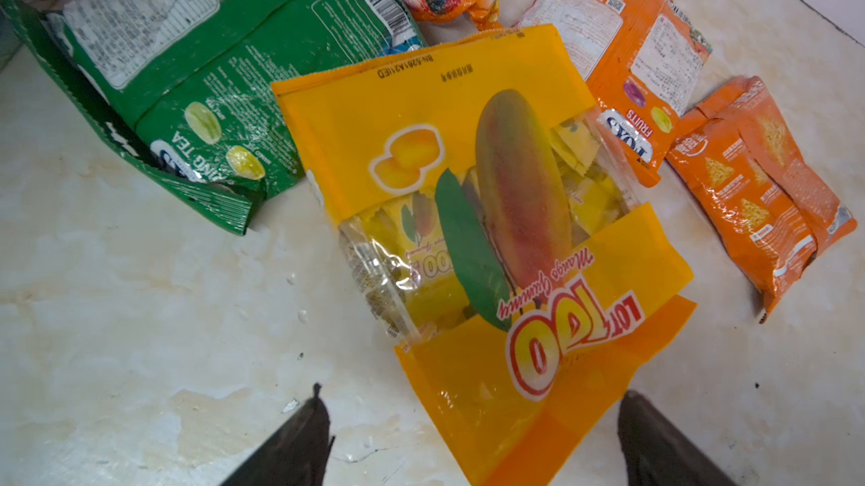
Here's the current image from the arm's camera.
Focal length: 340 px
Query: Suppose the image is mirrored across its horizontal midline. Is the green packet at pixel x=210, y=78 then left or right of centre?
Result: left
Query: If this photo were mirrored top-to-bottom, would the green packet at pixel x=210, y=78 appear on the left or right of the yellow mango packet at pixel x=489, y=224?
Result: left
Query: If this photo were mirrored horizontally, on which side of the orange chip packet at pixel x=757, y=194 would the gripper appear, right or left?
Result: right
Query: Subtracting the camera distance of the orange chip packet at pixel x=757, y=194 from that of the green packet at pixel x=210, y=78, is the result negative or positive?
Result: negative
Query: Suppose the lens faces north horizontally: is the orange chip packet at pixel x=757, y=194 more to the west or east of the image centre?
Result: east
